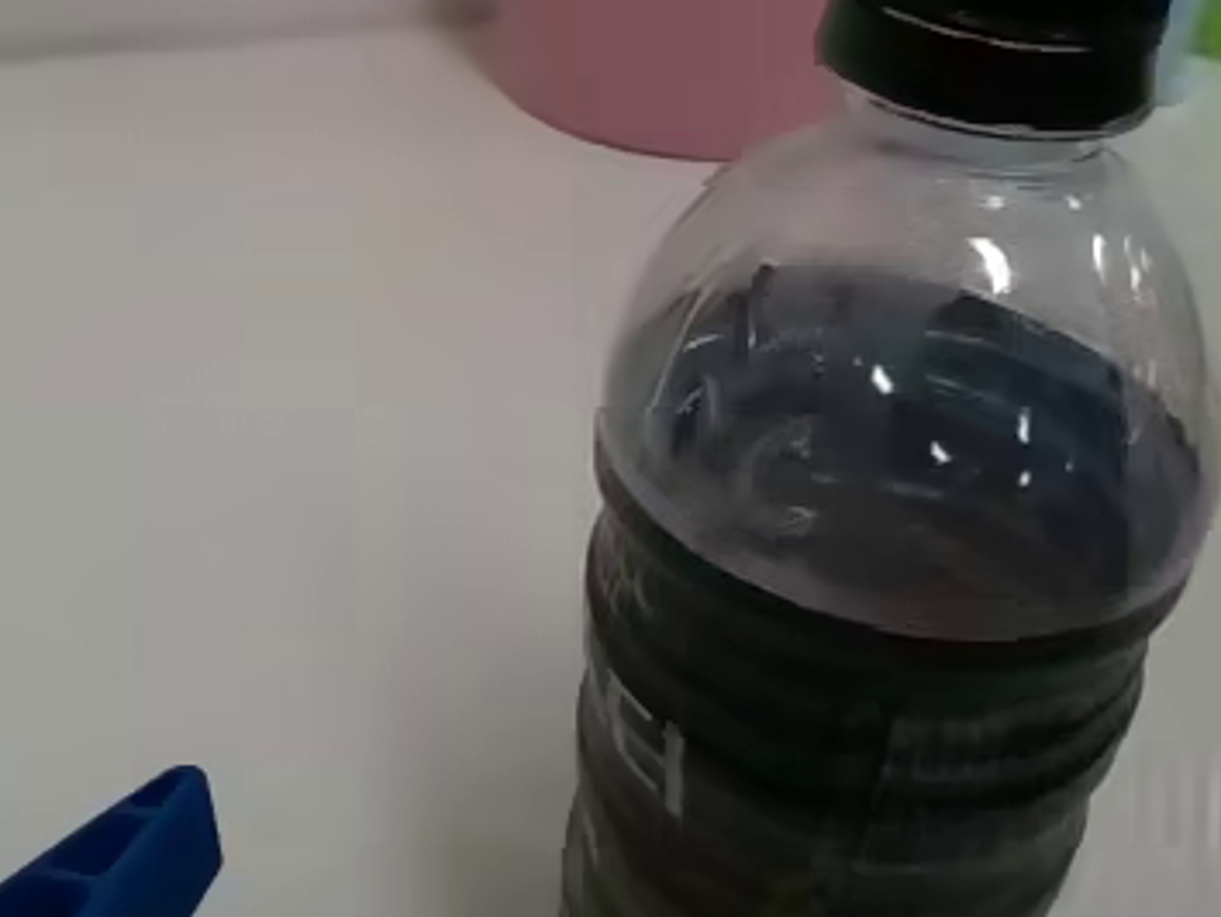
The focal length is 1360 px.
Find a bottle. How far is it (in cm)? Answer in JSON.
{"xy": [898, 487], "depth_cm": 12.5}
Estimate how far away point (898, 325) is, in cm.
12.5
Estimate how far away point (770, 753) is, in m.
0.140
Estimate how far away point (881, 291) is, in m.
0.125
